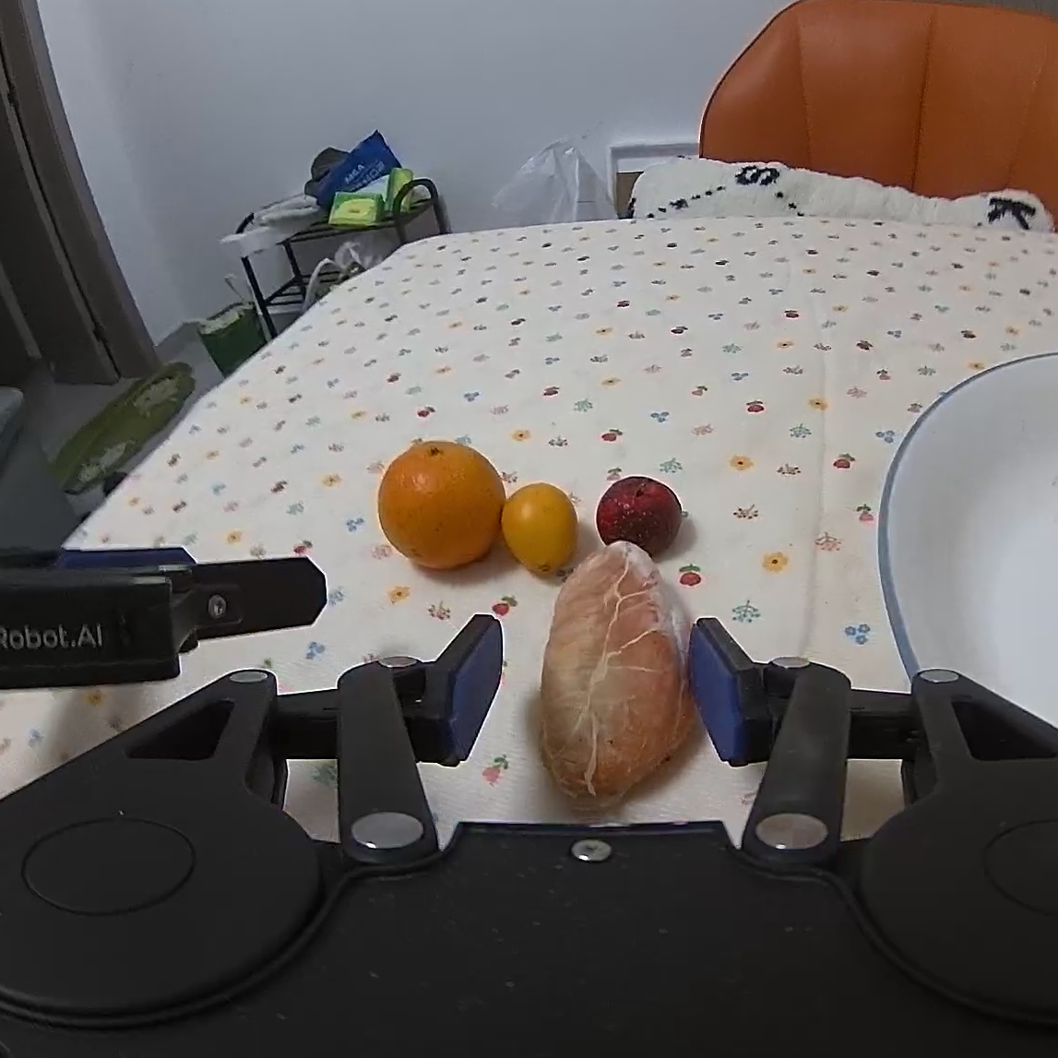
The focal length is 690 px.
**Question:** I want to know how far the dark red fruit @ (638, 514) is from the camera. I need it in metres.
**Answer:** 0.204 metres

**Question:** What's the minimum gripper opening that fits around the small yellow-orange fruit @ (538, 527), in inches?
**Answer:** 0.9 inches

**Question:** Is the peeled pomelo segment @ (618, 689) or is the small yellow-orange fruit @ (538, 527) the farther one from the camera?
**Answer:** the small yellow-orange fruit

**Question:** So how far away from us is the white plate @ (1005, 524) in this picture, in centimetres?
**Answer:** 18.0 centimetres

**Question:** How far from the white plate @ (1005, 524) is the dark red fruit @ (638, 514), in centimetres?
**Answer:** 11.3 centimetres

